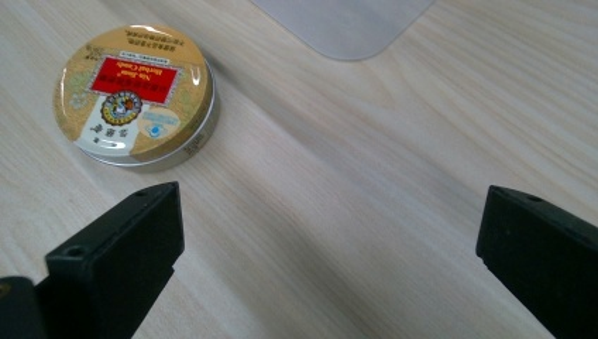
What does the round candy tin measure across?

The round candy tin has a width of 7.1 centimetres.

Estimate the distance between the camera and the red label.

In camera coordinates, the red label has a depth of 14.1 centimetres.

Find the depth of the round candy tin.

The camera sees the round candy tin at a depth of 13.4 centimetres.

